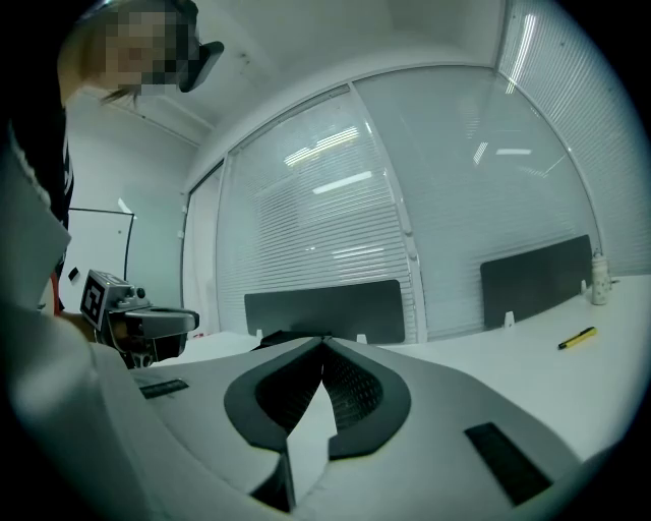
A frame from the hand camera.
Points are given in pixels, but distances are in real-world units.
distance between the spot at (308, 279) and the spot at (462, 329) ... 669 mm
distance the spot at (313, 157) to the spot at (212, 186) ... 1278 mm
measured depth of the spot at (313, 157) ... 777 mm
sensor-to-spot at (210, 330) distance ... 1263 mm
